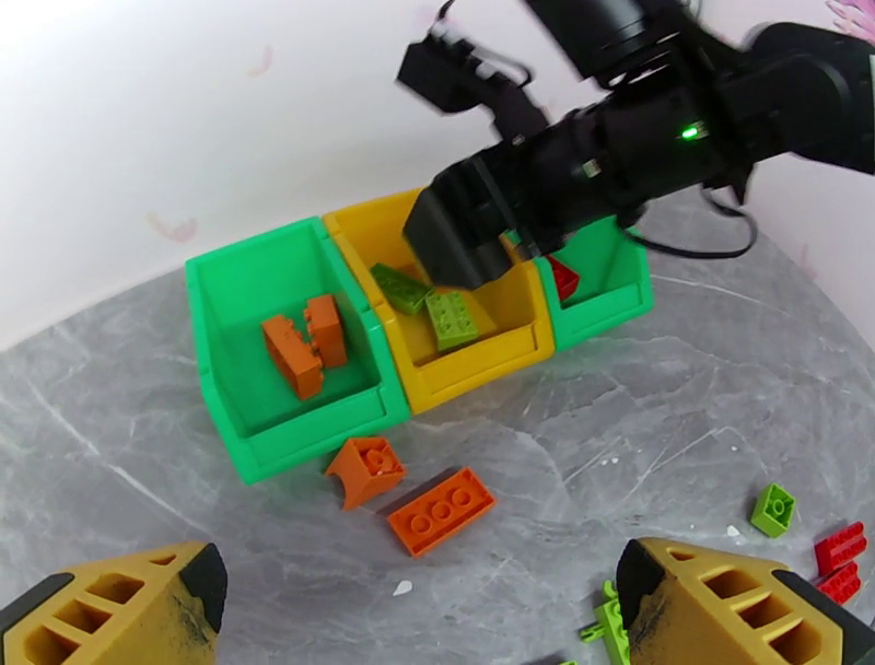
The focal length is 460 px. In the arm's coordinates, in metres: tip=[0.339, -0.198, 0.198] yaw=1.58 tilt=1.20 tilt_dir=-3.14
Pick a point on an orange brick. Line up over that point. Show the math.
Orange brick: at (435, 515)
Where the gripper would land: (420, 637)
Error right in the picture: about 0.010 m
Error up in the picture: about 0.081 m
Picture right, in the arm's axes = (cos(yaw), sin(yaw)) = (cos(1.58), sin(1.58)) = (-0.009, 1.000)
Picture up, in the arm's axes = (-sin(yaw), cos(yaw)) = (-1.000, -0.009)
Move = error right * picture right + error up * picture up = 0.010 * (-0.009, 1.000) + 0.081 * (-1.000, -0.009) = (-0.081, 0.009) m
Target = tip + move = (0.339, -0.198) + (-0.081, 0.009) = (0.258, -0.189) m
Distance to move = sqrt((-0.081)^2 + 0.009^2) = 0.081 m
Lined up to begin with (within 0.02 m)? 0.081 >= 0.02, so no
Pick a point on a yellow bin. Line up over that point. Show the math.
Yellow bin: at (509, 307)
Where the gripper would land: (420, 637)
Error right in the picture: about 0.069 m
Error up in the picture: about 0.237 m
Picture right, in the arm's axes = (cos(yaw), sin(yaw)) = (cos(1.58), sin(1.58)) = (-0.009, 1.000)
Picture up, in the arm's axes = (-sin(yaw), cos(yaw)) = (-1.000, -0.009)
Move = error right * picture right + error up * picture up = 0.069 * (-0.009, 1.000) + 0.237 * (-1.000, -0.009) = (-0.238, 0.067) m
Target = tip + move = (0.339, -0.198) + (-0.238, 0.067) = (0.101, -0.131) m
Distance to move = sqrt((-0.238)^2 + 0.067^2) = 0.247 m
Lined up to begin with (within 0.02 m)? 0.247 >= 0.02, so no
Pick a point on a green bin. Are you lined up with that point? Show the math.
Green bin: at (259, 278)
Where the gripper would land: (420, 637)
Error right in the picture: about -0.139 m
Error up in the picture: about 0.266 m
Picture right, in the arm's axes = (cos(yaw), sin(yaw)) = (cos(1.58), sin(1.58)) = (-0.009, 1.000)
Picture up, in the arm's axes = (-sin(yaw), cos(yaw)) = (-1.000, -0.009)
Move = error right * picture right + error up * picture up = -0.139 * (-0.009, 1.000) + 0.266 * (-1.000, -0.009) = (-0.265, -0.141) m
Target = tip + move = (0.339, -0.198) + (-0.265, -0.141) = (0.074, -0.339) m
Distance to move = sqrt((-0.265)^2 + (-0.141)^2) = 0.300 m
Lined up (within 0.02 m)? 0.300 >= 0.02, so no
